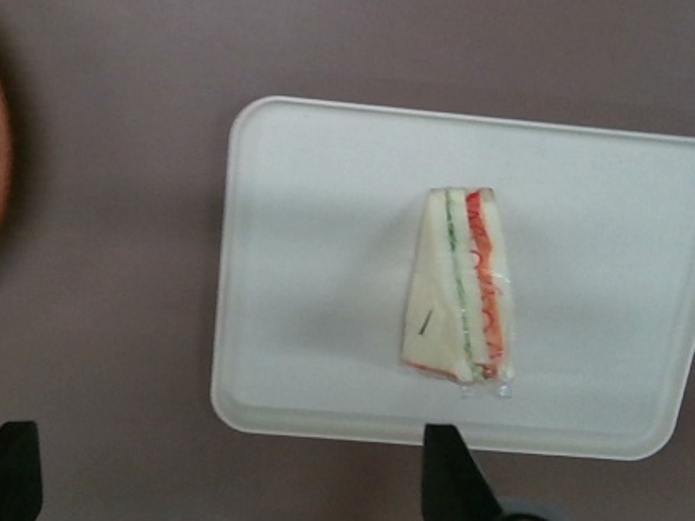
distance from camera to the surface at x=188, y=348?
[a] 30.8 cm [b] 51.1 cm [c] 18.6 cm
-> [b]
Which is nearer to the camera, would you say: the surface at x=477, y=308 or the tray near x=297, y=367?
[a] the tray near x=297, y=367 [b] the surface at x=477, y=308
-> [b]
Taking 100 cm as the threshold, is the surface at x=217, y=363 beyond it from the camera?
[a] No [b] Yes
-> [a]
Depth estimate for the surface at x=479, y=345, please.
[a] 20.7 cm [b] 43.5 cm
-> [b]
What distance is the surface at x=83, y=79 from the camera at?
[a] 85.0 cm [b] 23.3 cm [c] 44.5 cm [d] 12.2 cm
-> [c]
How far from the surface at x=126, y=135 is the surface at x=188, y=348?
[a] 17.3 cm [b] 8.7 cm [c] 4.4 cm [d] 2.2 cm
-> [a]
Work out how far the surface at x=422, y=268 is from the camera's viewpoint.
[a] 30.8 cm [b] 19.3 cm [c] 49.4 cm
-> [c]
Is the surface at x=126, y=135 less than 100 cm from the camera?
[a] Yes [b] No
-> [a]
